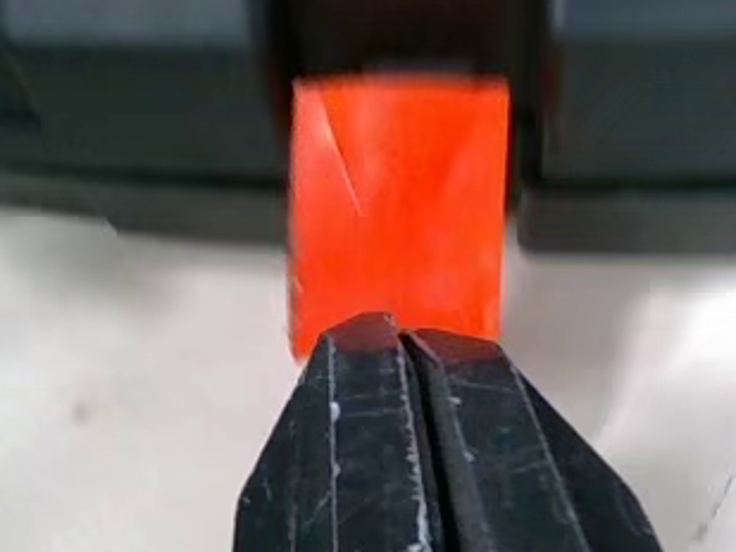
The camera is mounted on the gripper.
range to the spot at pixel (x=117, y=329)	16.4 cm
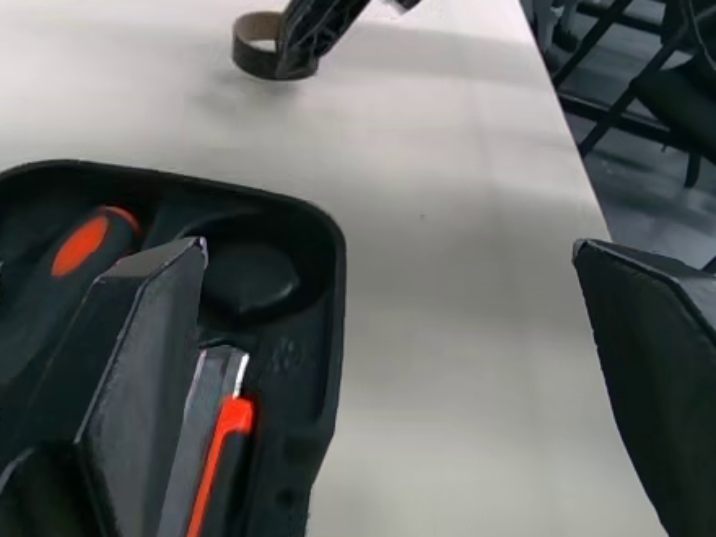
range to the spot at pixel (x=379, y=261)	26.8 cm
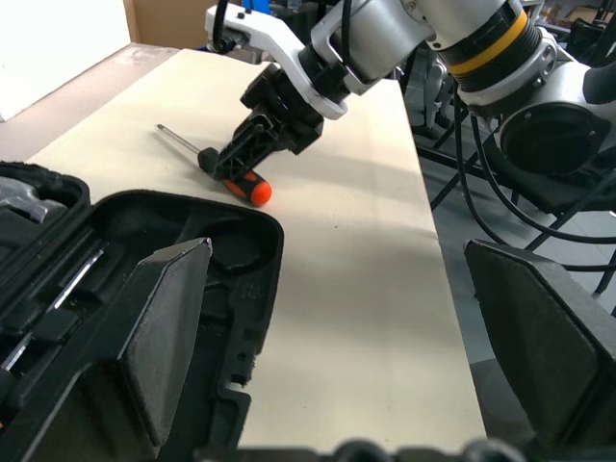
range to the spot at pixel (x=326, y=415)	20.0 cm
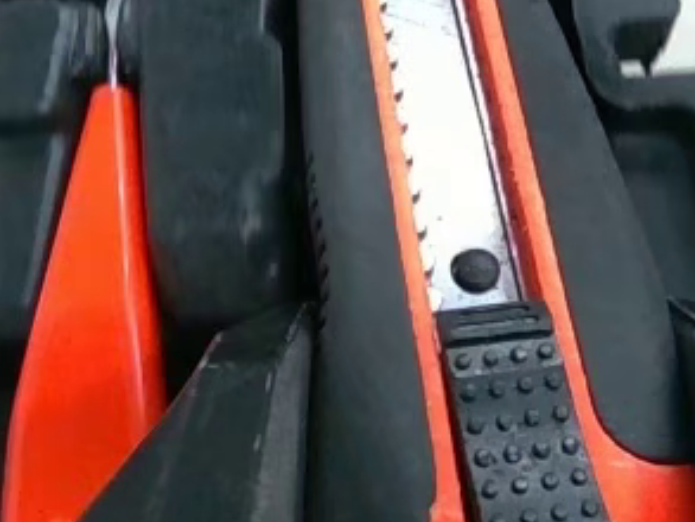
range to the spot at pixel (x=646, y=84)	10.3 cm
